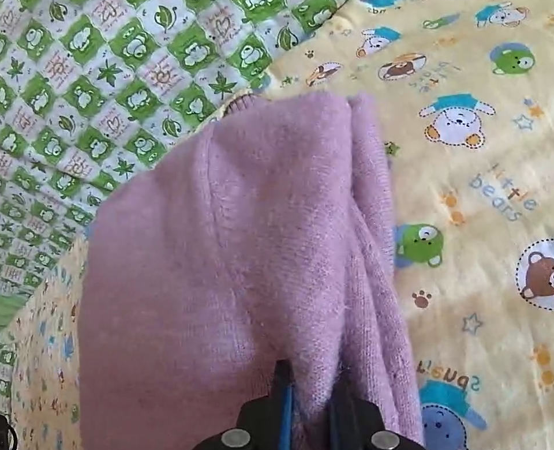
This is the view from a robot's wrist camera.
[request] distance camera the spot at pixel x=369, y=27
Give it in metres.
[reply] Maybe 0.23 m.
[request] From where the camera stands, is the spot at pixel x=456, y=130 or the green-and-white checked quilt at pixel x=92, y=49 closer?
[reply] The spot at pixel x=456, y=130 is closer to the camera.
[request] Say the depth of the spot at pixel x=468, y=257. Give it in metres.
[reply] Depth: 0.12 m.
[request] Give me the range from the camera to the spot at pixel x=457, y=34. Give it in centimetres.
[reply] Its depth is about 17 cm.
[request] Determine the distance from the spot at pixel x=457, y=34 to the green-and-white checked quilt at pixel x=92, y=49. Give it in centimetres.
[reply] The distance is about 31 cm.
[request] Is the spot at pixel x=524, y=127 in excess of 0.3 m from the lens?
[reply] No.
